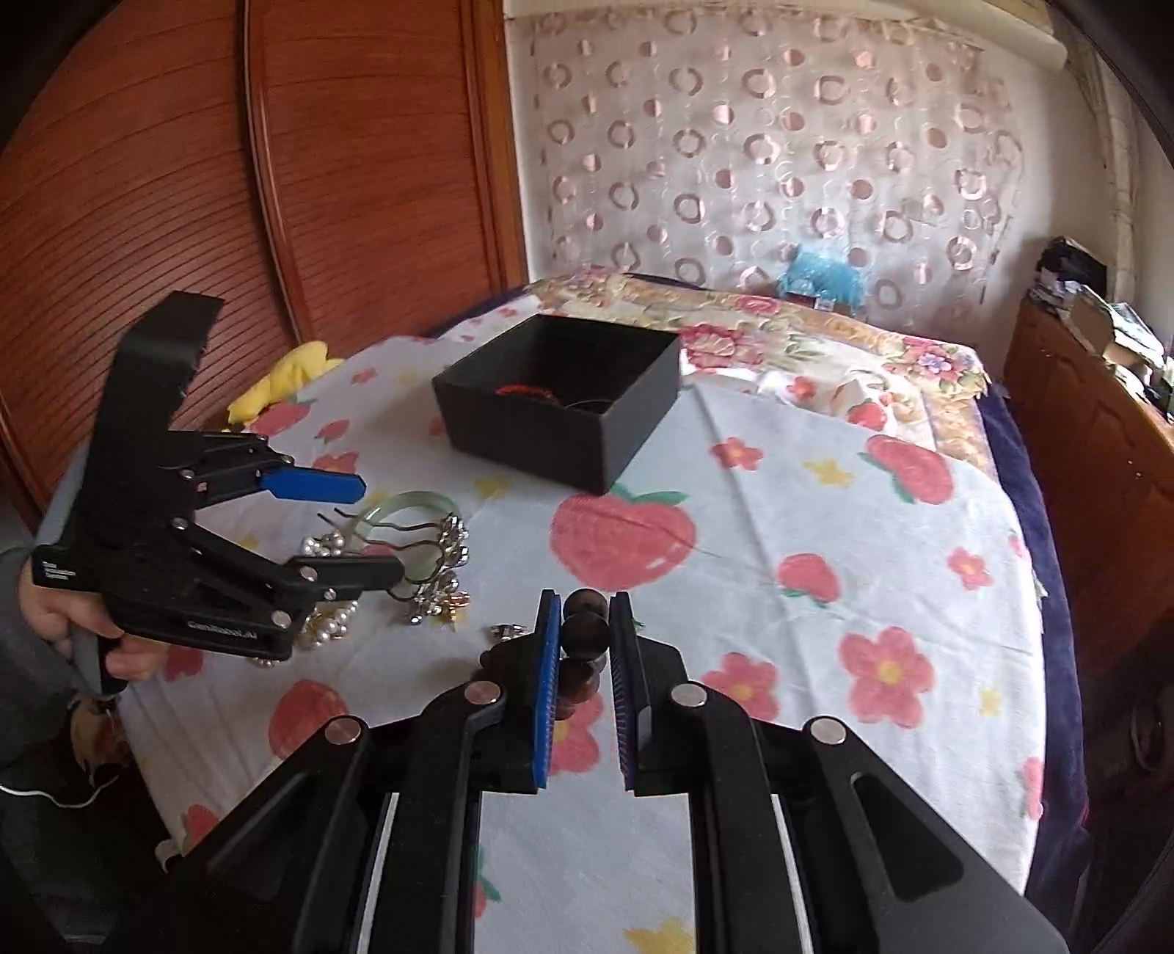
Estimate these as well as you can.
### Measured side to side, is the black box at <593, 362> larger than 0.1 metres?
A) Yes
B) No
A

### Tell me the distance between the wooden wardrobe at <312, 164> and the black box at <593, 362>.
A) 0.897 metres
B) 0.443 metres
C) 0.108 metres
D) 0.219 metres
A

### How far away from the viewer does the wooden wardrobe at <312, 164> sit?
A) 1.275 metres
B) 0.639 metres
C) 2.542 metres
B

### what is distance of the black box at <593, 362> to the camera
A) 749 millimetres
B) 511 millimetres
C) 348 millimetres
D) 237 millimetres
C

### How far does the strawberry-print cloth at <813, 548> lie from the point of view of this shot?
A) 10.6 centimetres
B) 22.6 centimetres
B

